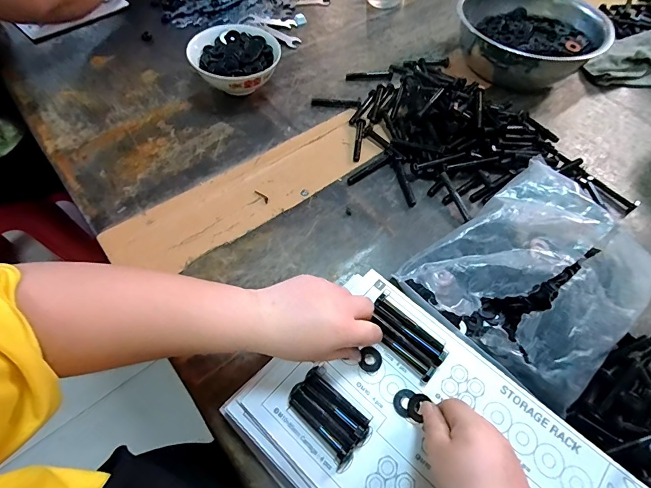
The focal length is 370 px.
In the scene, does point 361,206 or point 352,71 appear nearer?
point 361,206

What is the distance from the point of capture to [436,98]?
56.8 cm

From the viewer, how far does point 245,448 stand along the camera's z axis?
0.35 metres

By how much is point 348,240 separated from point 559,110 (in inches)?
18.24

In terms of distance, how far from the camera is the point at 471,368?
36.8 cm

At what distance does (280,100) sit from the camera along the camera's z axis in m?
0.62

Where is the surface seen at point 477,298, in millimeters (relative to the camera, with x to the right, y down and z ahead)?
(169, 60, 413)

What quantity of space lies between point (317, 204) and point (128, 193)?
0.25 m

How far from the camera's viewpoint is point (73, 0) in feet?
2.07

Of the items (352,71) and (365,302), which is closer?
(365,302)

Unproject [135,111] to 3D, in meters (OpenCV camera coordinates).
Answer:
(-0.303, -0.212, 0.597)

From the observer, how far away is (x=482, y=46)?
2.086ft

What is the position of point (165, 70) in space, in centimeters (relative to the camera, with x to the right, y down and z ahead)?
(-27.7, -30.0, 64.6)

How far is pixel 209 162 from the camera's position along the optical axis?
21.17 inches

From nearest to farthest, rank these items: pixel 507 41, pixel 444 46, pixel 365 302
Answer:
pixel 365 302 → pixel 507 41 → pixel 444 46

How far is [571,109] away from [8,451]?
32.52 inches

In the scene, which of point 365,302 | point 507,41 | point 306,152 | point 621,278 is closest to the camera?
point 365,302

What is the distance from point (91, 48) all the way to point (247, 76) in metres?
0.36

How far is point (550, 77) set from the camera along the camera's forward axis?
0.62m

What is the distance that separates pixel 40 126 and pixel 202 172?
0.888 ft

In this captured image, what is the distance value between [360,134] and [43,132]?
1.550ft

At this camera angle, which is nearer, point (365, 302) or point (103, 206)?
point (365, 302)

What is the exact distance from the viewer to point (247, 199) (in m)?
0.50
